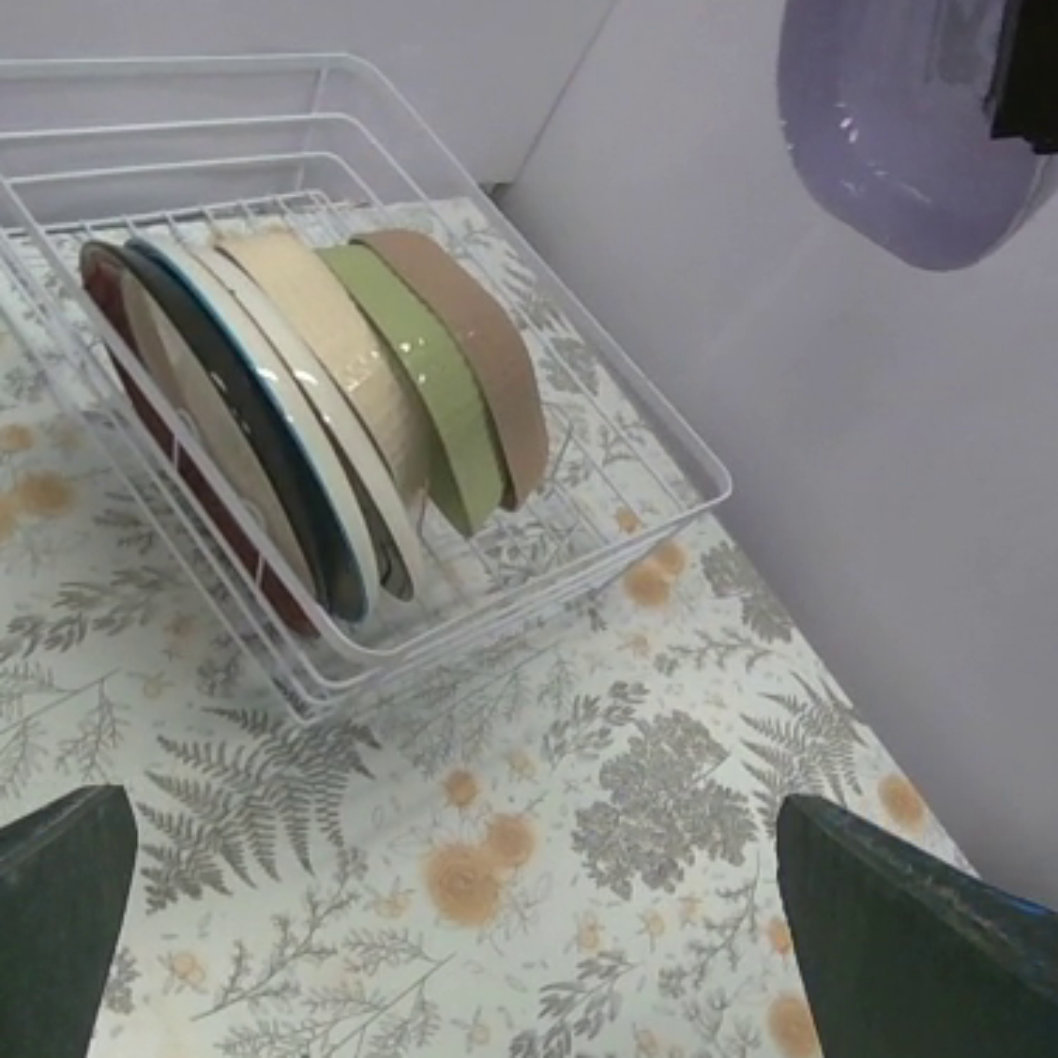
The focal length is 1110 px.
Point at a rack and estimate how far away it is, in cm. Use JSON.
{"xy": [111, 150], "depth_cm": 66.8}
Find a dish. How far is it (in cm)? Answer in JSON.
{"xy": [493, 347], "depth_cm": 50.6}
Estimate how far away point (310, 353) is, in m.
0.472
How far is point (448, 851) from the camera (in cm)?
58.8
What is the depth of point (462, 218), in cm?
88.0
